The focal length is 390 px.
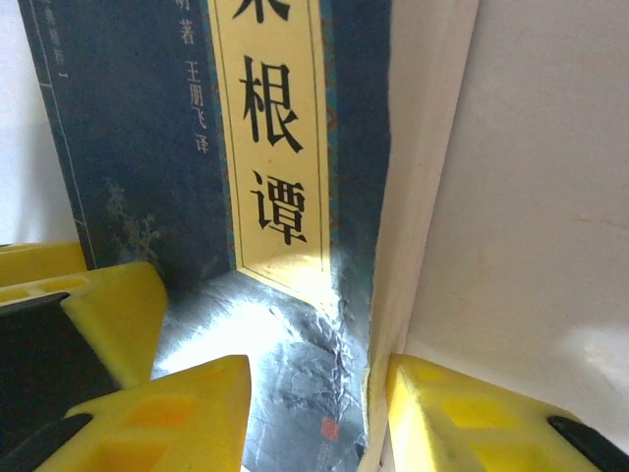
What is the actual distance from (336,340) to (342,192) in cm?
4.0

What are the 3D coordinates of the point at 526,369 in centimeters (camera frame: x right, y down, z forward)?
(5.0, 3.1, 8.9)

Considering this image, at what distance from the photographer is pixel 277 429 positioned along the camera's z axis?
13.2 centimetres

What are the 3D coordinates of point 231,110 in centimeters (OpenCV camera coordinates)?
(-1.8, -2.7, 8.4)

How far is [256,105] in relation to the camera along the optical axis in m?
0.08

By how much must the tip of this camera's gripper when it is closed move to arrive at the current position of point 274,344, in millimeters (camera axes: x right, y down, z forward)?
(-12, -3, 16)

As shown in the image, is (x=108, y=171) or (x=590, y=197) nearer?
(x=590, y=197)

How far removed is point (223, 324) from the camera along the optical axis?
0.385 ft

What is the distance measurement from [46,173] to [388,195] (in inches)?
5.98

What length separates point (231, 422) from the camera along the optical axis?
78mm

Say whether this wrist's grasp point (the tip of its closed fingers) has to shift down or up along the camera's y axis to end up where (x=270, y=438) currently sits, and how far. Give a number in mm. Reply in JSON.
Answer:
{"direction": "down", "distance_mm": 37}

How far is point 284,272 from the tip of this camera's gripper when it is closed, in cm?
2.6

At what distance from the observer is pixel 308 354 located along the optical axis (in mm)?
105

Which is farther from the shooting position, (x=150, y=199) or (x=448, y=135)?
(x=150, y=199)

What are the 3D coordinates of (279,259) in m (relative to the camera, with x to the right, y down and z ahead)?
(-0.008, 0.006, 0.095)

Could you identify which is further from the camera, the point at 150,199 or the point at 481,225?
the point at 150,199

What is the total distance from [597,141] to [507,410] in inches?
1.94

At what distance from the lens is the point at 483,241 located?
3.26 inches

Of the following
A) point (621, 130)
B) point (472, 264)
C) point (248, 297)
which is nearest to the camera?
point (621, 130)

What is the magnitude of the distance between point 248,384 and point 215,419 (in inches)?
1.05

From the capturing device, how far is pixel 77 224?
5.67 inches

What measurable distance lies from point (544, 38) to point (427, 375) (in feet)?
0.22

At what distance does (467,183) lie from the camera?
0.261 ft

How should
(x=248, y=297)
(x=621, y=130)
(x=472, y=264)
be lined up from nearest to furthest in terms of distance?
(x=621, y=130) < (x=472, y=264) < (x=248, y=297)

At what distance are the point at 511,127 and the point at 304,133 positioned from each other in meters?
0.04

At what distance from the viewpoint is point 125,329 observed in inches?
3.89

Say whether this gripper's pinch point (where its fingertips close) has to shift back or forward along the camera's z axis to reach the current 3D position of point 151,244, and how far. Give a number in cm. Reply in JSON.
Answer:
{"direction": "forward", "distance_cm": 2.8}
